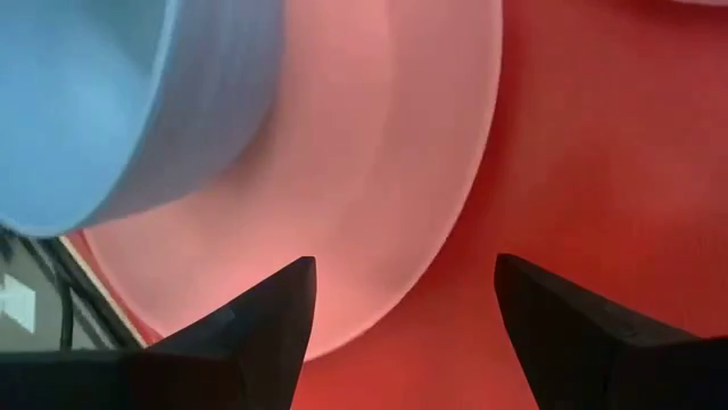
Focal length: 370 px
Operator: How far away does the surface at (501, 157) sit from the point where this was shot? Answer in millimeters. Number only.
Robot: 127
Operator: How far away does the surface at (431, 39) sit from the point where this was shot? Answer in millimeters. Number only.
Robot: 128
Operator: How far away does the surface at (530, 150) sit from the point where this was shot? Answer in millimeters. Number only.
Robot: 123
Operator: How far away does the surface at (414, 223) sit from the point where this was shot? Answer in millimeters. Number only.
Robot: 133
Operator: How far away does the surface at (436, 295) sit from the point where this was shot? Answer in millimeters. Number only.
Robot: 141
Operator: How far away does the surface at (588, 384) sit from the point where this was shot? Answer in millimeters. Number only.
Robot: 67
